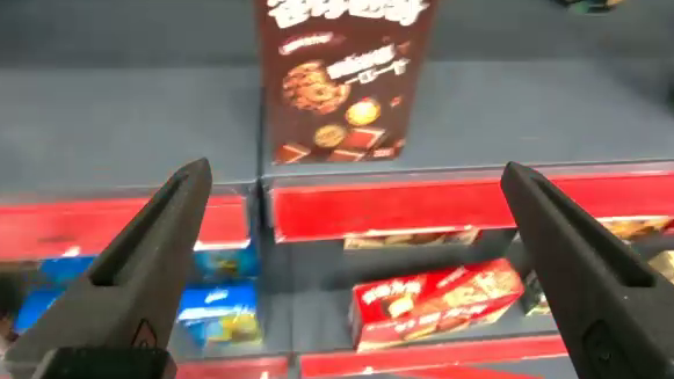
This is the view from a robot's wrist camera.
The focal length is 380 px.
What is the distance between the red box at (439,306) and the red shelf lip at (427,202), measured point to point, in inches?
11.7 inches
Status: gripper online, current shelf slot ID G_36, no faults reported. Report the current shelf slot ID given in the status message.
The current shelf slot ID is G_36.
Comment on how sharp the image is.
The image is rather blurry, so the small print on the packages is hard to read.
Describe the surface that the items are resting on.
The items are on dark grey shelves with red strips along their front edges.
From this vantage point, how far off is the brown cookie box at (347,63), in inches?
8.2 inches
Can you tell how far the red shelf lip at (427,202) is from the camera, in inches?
10.6 inches
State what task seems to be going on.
A gripper seems to be reaching toward store shelves to pick up or place a packaged snack.
